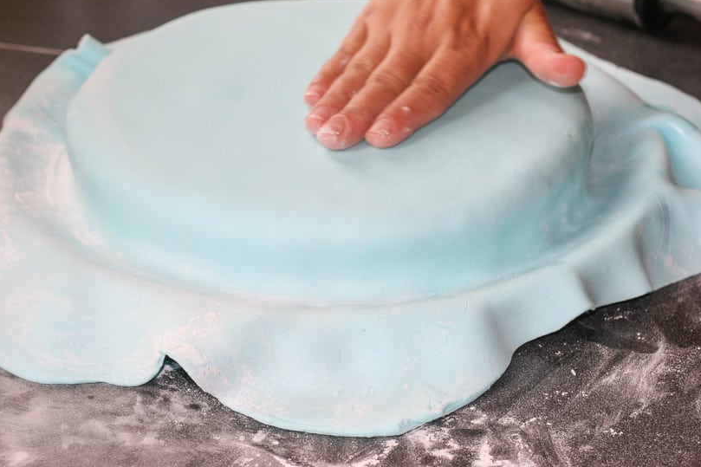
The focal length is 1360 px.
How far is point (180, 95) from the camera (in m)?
0.769
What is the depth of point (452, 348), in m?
0.674
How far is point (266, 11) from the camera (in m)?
0.858
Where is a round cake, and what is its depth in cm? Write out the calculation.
Pixel: (300, 199)
Edge pixels: (70, 134), (577, 199)
Size in pixels = sqrt((577 - 70)**2 + (199 - 134)**2) = 511 px
True size ~ 27.0 cm
Depth = focal length * true size / size in pixels = 1360 * 27.0 / 511 = 71.9 cm
